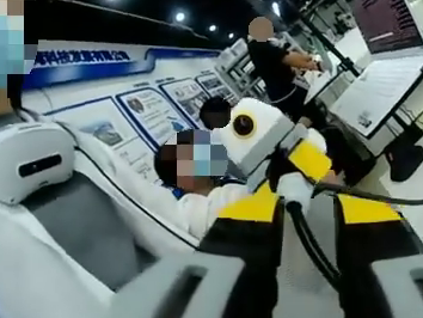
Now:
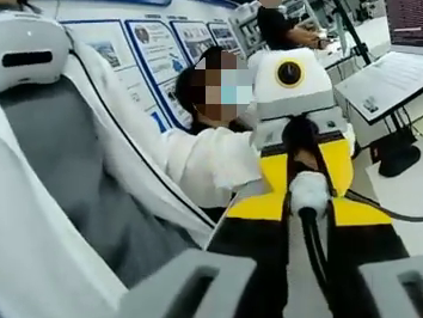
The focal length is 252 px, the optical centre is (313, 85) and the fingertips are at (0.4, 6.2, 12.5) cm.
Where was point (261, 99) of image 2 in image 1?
[234, 157]
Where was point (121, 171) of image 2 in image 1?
[152, 244]
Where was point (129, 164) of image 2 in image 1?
[158, 237]
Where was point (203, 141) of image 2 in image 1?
[215, 200]
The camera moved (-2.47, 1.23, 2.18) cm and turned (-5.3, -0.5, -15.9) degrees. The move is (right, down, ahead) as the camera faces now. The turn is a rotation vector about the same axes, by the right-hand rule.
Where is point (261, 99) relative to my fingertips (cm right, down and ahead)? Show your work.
In image 1: (234, 157)
Lens distortion: too large to triangulate
Depth by eye ≈ 23.7 cm
Right of the camera ≈ -5.1 cm
Down from the camera ≈ 1.4 cm
Offset = (right, down, depth) − fingertips = (-5.1, 1.4, 23.7) − (0.4, 6.2, 12.5) = (-5.5, -4.8, 11.2) cm
If I closed now, would that point be between the fingertips? no
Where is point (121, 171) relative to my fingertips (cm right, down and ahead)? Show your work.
In image 1: (152, 244)
Lens distortion: too large to triangulate
Depth by eye ≈ 22.7 cm
Right of the camera ≈ -23.5 cm
Down from the camera ≈ 10.5 cm
Offset = (right, down, depth) − fingertips = (-23.5, 10.5, 22.7) − (0.4, 6.2, 12.5) = (-23.9, 4.3, 10.2) cm
If I closed now, would that point be between the fingertips? no
